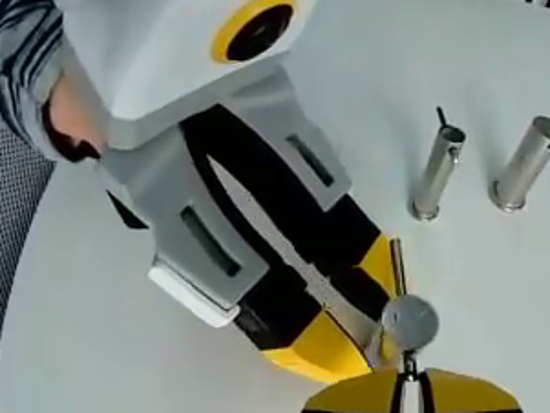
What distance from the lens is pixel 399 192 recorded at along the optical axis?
0.739 ft

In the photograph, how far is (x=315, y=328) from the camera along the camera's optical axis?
4.99 inches

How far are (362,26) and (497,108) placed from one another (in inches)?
6.33

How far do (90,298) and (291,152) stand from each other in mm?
143

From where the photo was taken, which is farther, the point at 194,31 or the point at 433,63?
the point at 433,63

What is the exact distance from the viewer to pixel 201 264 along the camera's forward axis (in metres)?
0.12

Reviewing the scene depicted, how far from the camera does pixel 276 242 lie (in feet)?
0.69

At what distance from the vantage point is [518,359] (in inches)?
6.16

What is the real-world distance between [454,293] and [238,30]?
0.541 ft

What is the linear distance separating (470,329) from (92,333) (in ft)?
0.66

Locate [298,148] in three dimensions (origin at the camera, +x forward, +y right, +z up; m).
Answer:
(0.152, 0.009, 0.023)

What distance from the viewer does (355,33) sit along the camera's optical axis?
1.115 feet

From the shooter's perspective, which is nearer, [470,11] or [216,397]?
[216,397]

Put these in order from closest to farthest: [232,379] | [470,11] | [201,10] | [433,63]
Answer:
1. [201,10]
2. [232,379]
3. [433,63]
4. [470,11]

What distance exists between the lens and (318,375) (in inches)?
5.06

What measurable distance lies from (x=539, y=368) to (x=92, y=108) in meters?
0.22

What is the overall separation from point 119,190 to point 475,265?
18.0cm

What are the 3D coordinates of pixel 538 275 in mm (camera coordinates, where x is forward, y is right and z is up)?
(182, 148, -41)

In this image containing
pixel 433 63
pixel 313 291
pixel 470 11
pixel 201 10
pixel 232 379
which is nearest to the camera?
pixel 201 10

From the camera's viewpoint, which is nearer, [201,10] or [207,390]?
[201,10]

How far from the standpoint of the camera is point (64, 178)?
0.25m

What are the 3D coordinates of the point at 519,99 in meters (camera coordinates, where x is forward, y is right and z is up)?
(0.276, 0.206, 0.095)

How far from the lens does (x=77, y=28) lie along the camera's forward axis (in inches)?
3.52
